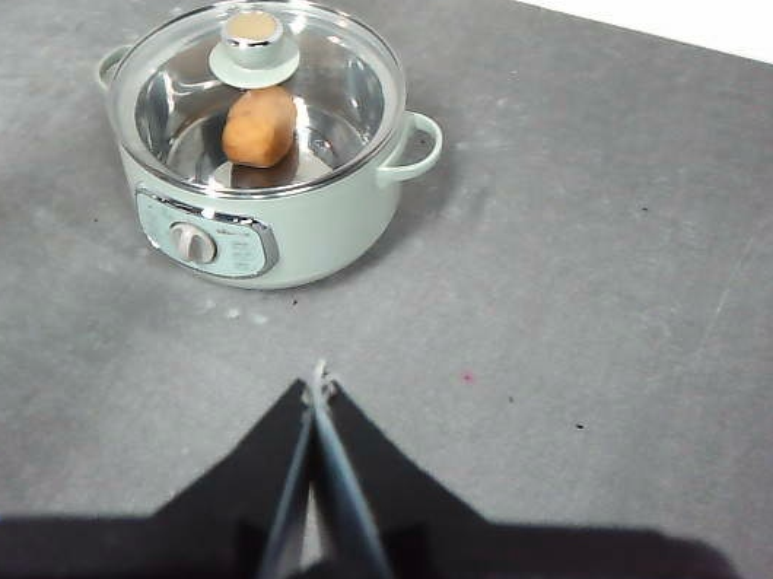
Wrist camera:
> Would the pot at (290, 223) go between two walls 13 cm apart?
nope
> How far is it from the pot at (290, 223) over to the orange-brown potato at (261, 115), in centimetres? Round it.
Roughly 12 cm.
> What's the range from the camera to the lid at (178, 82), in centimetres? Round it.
59 cm, roughly.
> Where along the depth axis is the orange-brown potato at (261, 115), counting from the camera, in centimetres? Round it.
I'd say 56 cm.
